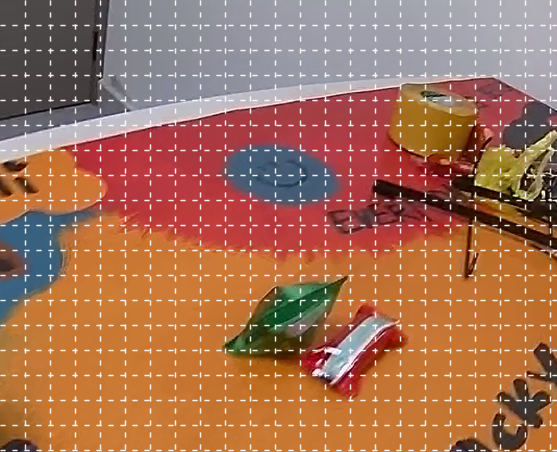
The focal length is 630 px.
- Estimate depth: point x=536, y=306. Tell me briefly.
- Close to 43.1 centimeters.
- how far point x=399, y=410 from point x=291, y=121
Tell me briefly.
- approx 33.8 centimeters
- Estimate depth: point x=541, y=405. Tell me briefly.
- The depth is 34.9 centimeters.
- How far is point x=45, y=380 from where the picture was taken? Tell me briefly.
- 29.4 centimeters.
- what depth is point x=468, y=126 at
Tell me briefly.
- It's 57.7 centimeters away.
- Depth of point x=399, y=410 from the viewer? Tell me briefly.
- 32.6 centimeters.
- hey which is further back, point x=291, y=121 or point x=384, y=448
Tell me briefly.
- Point x=291, y=121 sits farther back.
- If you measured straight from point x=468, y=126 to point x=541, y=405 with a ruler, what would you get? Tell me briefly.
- Just about 30.6 centimeters.
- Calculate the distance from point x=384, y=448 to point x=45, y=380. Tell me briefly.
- Around 17.8 centimeters, point to point.
